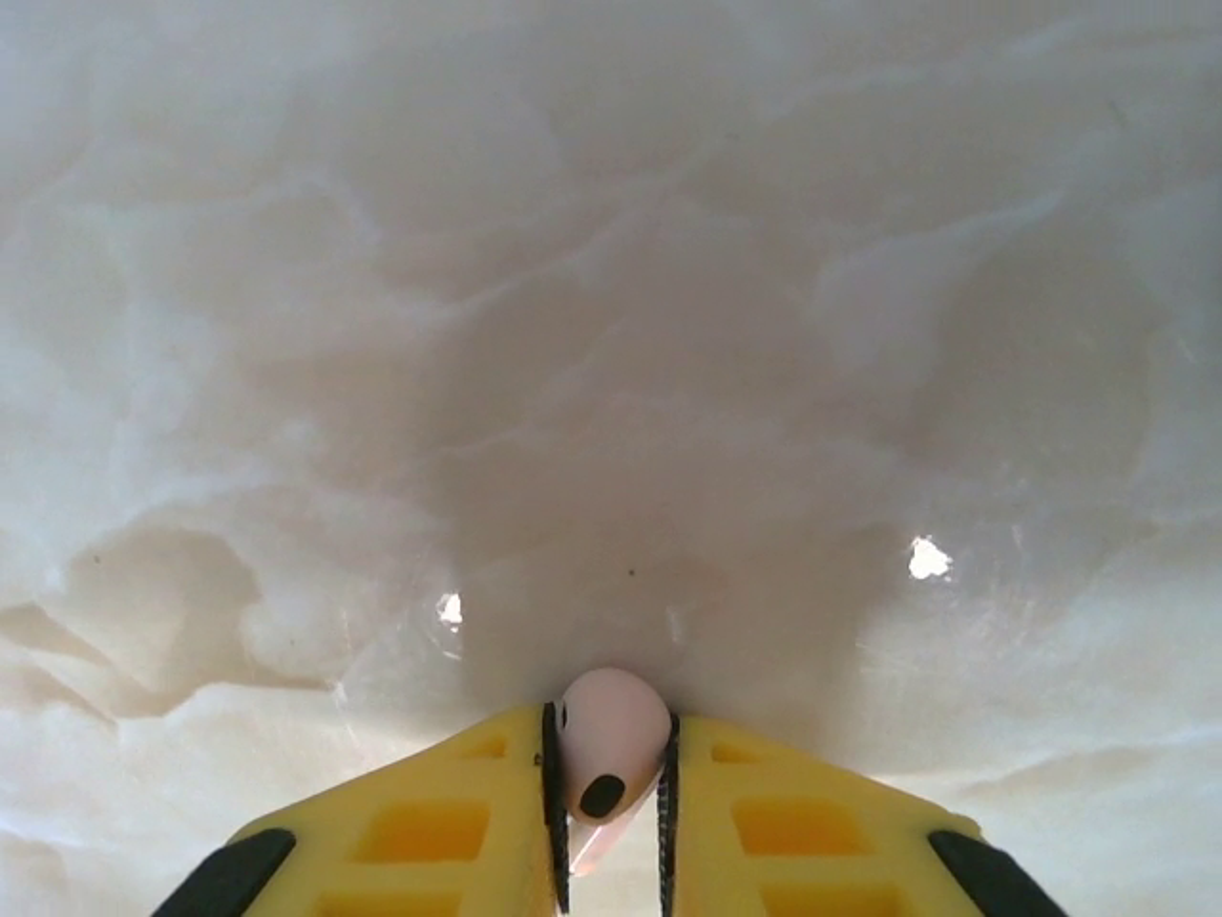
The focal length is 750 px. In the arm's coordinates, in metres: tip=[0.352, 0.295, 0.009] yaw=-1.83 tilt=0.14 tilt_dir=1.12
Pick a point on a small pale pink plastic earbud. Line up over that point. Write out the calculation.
Small pale pink plastic earbud: at (613, 717)
Going straight down, the gripper lands at: (616, 750)
Offset right in the image ≈ 0.001 m
Offset up in the image ≈ 0.009 m
Image right, in the arm's axes = (cos(yaw), sin(yaw)) = (cos(-1.83), sin(-1.83)) = (-0.256, -0.967)
Image up, in the arm's axes = (-sin(yaw), cos(yaw)) = (0.967, -0.256)
Move = offset right × image right + offset up × image up = 0.001 × (-0.256, -0.967) + 0.009 × (0.967, -0.256) = (0.008, -0.003) m
Target = tip + move = (0.352, 0.295) + (0.008, -0.003) = (0.360, 0.292) m
Distance to move = √(0.008² + (-0.003)²) = 0.009 m
Lined up to begin with (within 0.02 m)? 0.009 < 0.02, so yes
